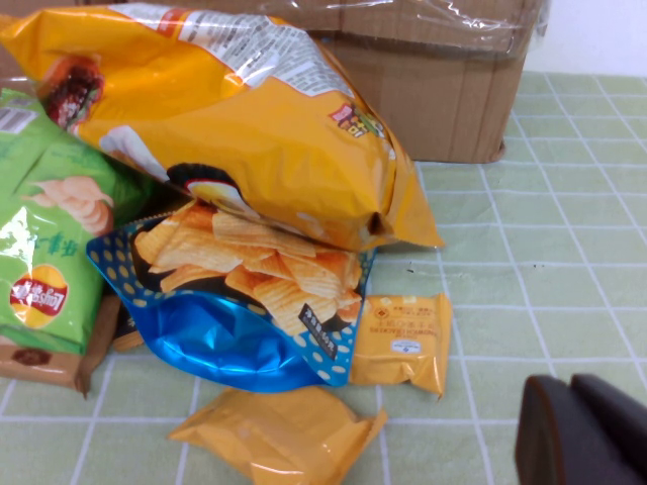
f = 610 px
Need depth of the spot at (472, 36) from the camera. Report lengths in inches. 16.3 in
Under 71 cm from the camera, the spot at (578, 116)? yes
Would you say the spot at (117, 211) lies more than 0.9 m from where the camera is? no
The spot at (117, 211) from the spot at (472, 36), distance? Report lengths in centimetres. 25.7 cm
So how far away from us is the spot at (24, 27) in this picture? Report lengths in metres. 0.294 m
